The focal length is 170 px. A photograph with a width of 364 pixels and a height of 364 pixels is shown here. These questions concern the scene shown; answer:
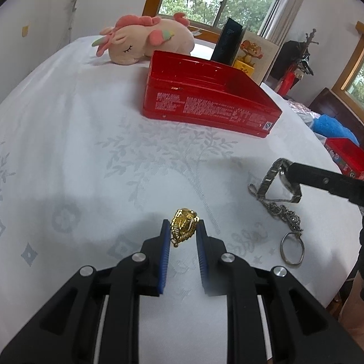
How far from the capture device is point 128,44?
12.66 inches

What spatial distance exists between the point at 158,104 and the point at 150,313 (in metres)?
0.258

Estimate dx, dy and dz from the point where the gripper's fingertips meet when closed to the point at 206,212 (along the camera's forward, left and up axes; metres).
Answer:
(0.053, -0.027, 0.004)

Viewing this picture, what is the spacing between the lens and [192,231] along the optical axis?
0.396 ft

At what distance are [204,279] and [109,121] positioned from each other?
0.241 meters

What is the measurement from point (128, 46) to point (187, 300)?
519 millimetres

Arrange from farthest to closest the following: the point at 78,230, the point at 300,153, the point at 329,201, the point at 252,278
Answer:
the point at 300,153, the point at 329,201, the point at 78,230, the point at 252,278

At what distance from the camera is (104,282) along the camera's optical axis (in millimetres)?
63

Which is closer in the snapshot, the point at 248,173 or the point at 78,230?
the point at 78,230

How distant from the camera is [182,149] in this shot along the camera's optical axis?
0.758 feet

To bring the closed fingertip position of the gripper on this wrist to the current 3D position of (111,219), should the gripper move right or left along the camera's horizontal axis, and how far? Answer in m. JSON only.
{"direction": "left", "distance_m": 0.068}

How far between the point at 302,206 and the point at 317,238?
0.061 meters

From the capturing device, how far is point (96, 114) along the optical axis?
235 millimetres

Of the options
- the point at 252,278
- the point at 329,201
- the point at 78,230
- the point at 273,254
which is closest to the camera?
the point at 252,278

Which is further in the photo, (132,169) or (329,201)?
(329,201)

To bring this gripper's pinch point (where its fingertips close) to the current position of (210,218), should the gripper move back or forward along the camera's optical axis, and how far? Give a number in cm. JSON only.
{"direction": "forward", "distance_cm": 5.0}

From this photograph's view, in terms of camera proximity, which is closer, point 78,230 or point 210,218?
point 78,230

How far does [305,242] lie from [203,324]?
0.179 m

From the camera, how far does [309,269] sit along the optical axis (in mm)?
165

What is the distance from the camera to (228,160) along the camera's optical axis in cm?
24.1

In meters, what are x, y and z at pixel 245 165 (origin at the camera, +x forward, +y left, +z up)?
(0.244, -0.094, 0.025)

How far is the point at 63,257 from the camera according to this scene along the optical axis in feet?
0.388

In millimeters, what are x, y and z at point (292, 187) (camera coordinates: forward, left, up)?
(142, -107, -5)

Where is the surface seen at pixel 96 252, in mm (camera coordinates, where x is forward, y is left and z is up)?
(132, 77, -62)

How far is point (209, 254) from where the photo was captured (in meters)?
0.083

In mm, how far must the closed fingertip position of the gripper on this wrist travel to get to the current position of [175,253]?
36

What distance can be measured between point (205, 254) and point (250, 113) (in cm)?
25.9
